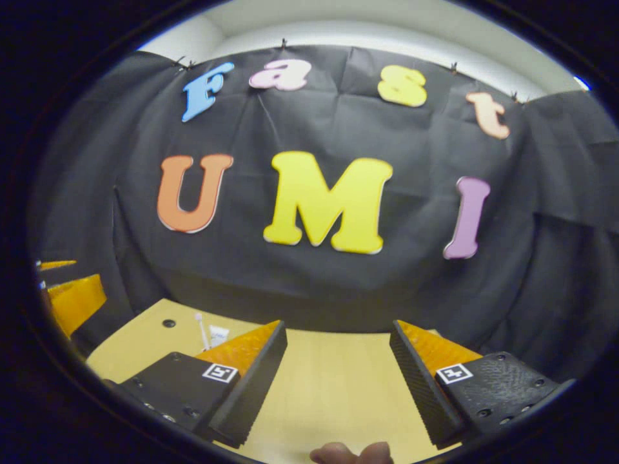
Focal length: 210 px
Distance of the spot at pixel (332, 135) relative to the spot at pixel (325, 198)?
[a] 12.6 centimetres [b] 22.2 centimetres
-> [b]
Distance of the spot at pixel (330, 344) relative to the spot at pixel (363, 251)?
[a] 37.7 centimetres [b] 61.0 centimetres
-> [a]
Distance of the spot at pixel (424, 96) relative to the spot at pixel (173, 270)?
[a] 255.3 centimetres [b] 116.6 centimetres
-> [b]
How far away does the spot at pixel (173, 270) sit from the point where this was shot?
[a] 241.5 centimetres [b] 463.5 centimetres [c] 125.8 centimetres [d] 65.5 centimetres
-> [d]
